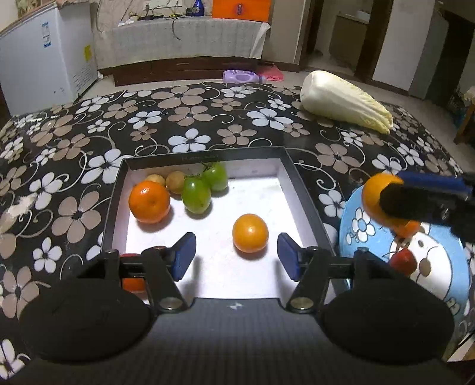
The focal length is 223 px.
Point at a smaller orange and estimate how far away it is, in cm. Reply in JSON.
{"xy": [250, 233], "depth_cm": 16.6}
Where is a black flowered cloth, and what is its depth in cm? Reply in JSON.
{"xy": [207, 118], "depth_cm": 34.3}
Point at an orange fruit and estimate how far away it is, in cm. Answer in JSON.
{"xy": [133, 283], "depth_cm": 13.9}
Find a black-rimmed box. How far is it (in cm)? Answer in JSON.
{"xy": [115, 192], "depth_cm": 17.9}
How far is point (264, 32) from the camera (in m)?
1.291
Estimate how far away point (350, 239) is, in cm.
19.4
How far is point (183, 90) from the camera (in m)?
0.413
